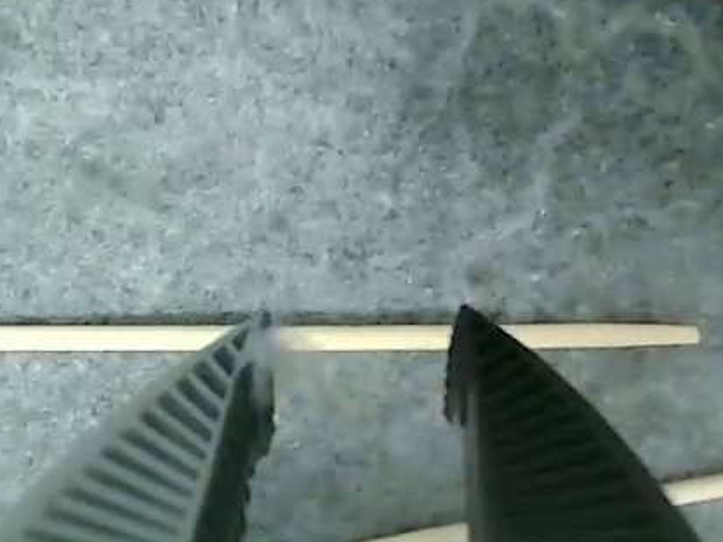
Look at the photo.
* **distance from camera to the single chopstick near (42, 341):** 7 inches
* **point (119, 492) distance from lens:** 3 inches
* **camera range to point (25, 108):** 6 inches
